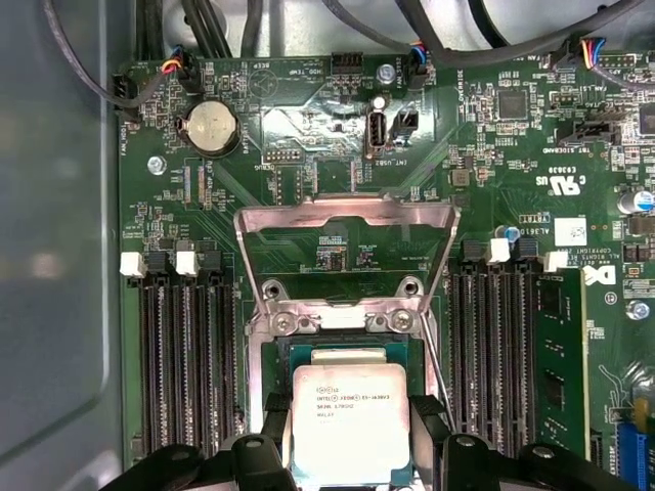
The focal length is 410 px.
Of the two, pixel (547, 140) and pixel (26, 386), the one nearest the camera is pixel (26, 386).
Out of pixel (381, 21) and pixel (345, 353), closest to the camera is pixel (345, 353).
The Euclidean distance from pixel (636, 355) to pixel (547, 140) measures 0.095 m.
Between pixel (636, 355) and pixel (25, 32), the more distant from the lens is pixel (636, 355).
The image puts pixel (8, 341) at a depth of 0.110 m.
